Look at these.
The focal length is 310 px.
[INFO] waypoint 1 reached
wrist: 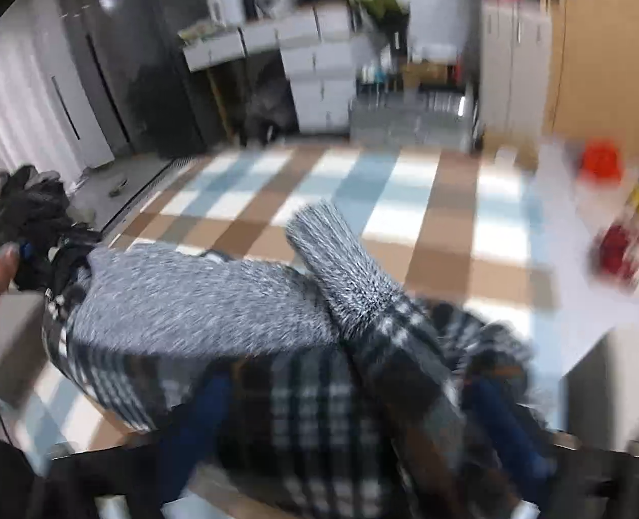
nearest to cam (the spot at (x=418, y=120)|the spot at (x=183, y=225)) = spot at (x=183, y=225)
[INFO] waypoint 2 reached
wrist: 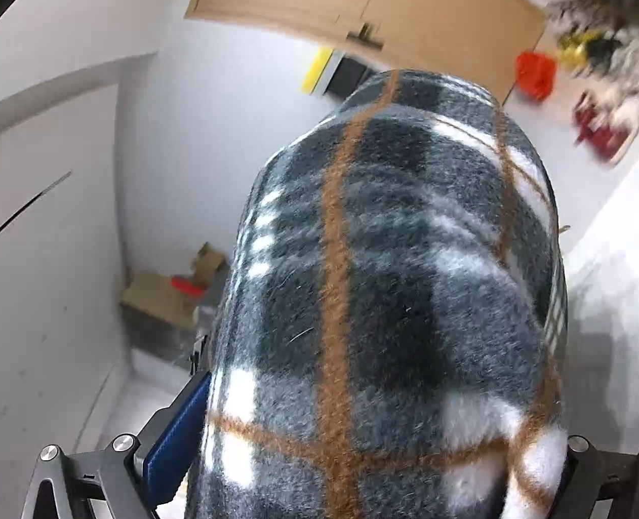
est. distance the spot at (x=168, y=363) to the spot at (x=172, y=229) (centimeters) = 155
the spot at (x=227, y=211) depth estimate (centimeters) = 240
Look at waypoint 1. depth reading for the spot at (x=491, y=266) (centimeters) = 30
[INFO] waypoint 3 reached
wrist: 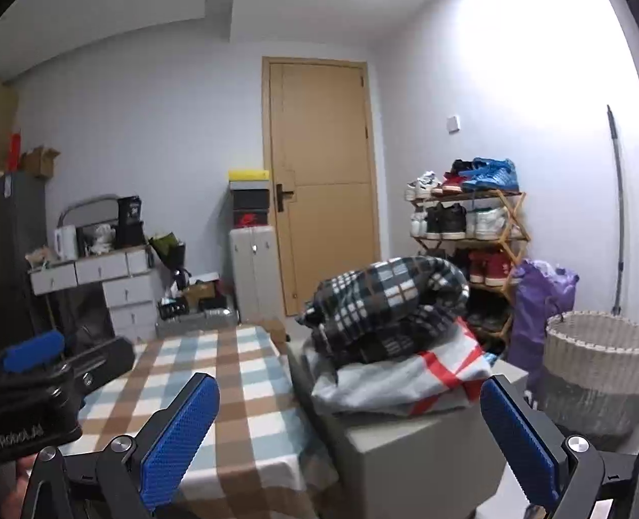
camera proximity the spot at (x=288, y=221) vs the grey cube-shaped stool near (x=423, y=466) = grey cube-shaped stool near (x=423, y=466)
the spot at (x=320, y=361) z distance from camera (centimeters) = 45
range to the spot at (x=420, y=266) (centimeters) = 42
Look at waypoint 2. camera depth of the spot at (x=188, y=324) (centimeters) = 267
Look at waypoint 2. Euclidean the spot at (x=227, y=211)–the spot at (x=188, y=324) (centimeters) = 112
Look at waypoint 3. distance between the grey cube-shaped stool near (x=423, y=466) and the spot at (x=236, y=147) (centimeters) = 229
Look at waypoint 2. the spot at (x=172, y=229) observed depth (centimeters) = 258
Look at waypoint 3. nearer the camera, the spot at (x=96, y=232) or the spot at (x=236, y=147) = spot at (x=96, y=232)
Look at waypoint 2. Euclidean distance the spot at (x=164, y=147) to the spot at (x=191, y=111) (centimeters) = 39
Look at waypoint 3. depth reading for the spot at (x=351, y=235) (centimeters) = 249
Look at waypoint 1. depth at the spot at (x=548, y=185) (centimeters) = 103
